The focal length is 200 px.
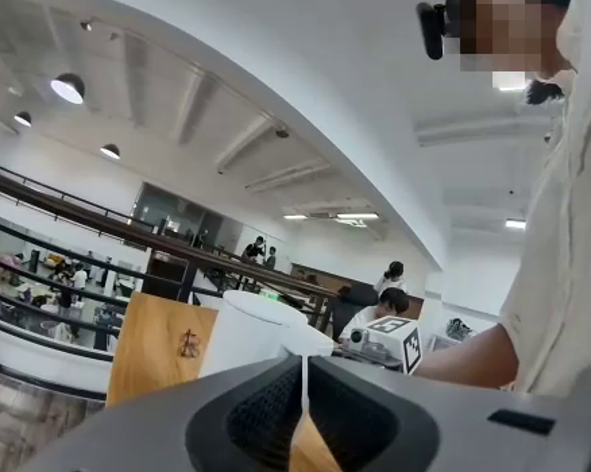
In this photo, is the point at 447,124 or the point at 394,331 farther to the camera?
the point at 447,124

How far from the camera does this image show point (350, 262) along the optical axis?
563.0 cm

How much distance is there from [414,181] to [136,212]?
6678mm

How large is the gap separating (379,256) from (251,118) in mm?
4501

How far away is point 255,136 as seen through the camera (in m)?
4.080

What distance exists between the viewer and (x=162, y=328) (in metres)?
0.535

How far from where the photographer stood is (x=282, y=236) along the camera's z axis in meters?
7.319

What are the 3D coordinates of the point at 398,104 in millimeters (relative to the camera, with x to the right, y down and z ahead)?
(1301, -1719, 2252)

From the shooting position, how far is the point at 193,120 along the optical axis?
14.402 feet

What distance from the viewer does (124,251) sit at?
184.37 inches

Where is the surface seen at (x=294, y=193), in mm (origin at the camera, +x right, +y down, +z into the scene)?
(-22, -1330, 6326)

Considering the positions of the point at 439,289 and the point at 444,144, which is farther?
the point at 439,289

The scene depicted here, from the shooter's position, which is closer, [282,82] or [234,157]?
[282,82]

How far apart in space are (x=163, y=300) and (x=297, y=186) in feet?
17.752

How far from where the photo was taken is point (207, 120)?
432.1 centimetres

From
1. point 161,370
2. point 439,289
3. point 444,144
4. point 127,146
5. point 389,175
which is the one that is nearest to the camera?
point 161,370

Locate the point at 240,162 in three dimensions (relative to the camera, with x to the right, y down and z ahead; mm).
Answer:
(-1548, -2117, 5632)

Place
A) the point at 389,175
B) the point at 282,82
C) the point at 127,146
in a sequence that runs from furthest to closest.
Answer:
the point at 127,146 > the point at 389,175 > the point at 282,82

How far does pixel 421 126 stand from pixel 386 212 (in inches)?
55.87

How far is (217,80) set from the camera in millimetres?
2983

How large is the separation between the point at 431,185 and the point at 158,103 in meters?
5.768

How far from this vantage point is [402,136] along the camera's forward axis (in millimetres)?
2386

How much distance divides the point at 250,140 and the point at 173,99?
193.4cm
